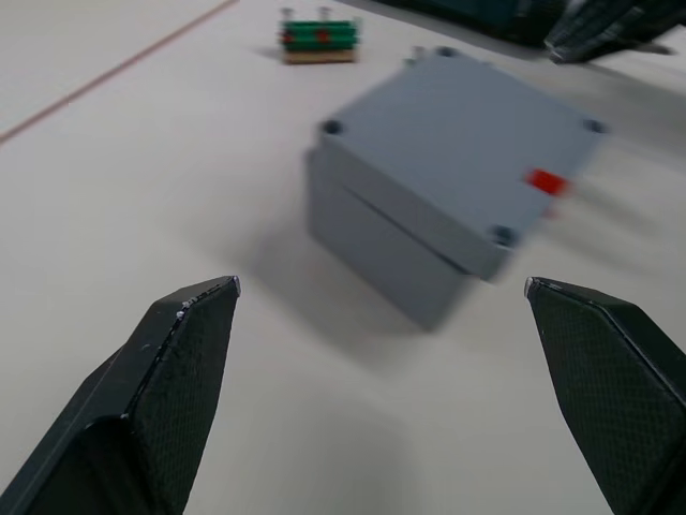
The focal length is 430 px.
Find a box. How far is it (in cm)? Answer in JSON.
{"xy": [450, 215], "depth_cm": 12.2}
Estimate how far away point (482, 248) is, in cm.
12.1
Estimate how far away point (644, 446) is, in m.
0.062
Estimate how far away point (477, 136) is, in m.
0.145
